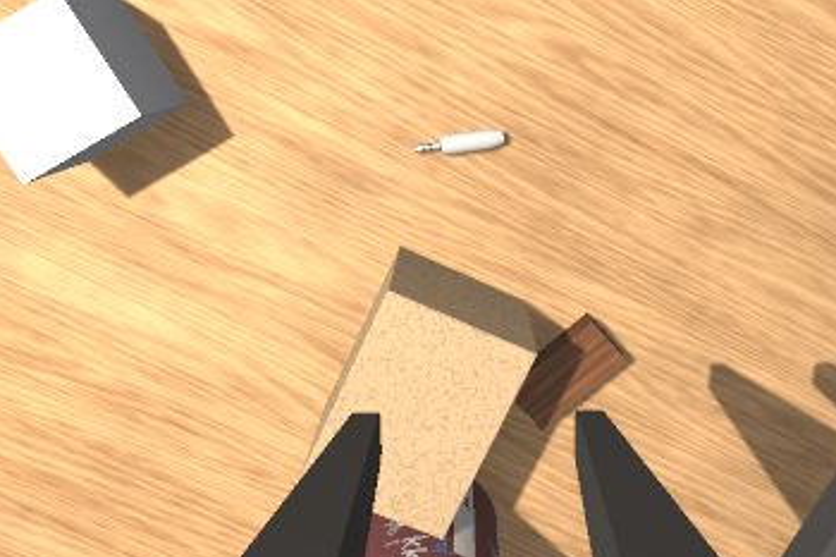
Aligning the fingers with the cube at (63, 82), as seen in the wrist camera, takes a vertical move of 0.046 m up.
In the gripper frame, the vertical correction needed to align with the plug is 0.010 m up.
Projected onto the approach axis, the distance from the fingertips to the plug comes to 0.241 m.
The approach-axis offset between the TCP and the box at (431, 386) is 0.173 m.
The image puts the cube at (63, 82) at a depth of 0.321 m.
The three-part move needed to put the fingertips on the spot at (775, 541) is 0.170 m right, 0.225 m down and 0.242 m forward.
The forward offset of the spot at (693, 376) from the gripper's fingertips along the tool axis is 0.247 m.
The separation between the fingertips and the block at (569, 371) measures 0.260 m.
